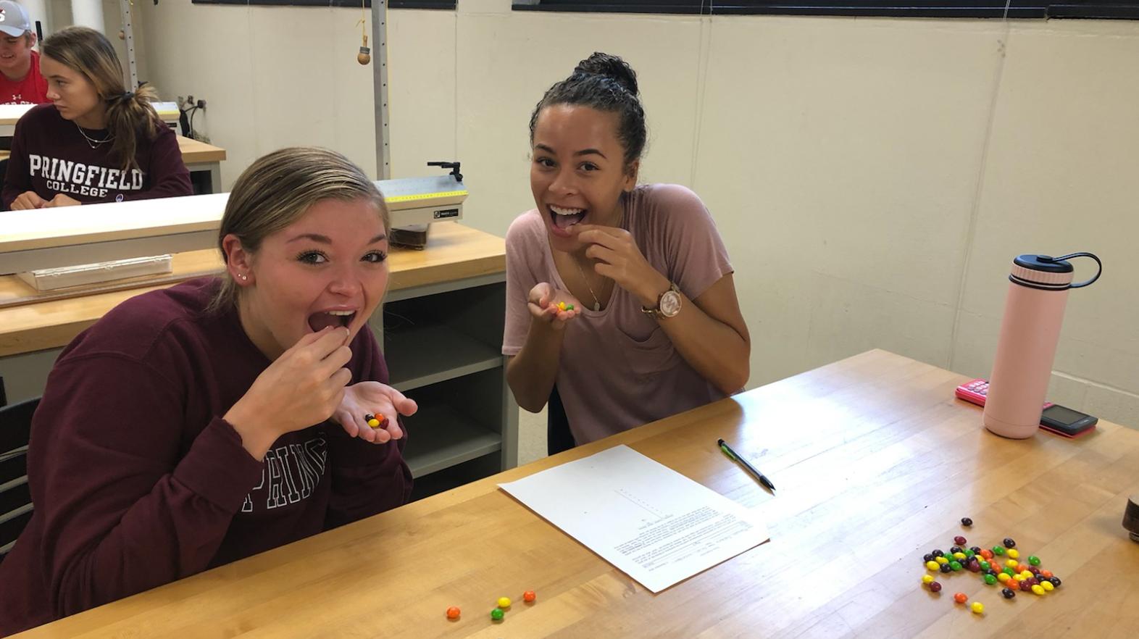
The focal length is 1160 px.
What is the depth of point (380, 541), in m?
1.34
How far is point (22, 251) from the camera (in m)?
1.75
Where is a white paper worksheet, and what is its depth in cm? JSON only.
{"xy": [640, 516], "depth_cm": 142.2}
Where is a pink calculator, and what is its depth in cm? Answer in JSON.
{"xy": [979, 392], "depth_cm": 176.4}
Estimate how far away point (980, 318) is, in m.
2.20
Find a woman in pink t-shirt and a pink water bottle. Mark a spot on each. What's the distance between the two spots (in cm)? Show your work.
Woman in pink t-shirt: pixel (615, 272), depth ≈ 165.8 cm
Pink water bottle: pixel (1029, 342), depth ≈ 160.8 cm
Difference across the image ≈ 57.9 cm
Depth difference = 165.8 - 160.8 = 5.0 cm
Straight-line distance = √(difference across the image² + depth difference²) = √(57.9² + 5.0²) = 58.1 cm
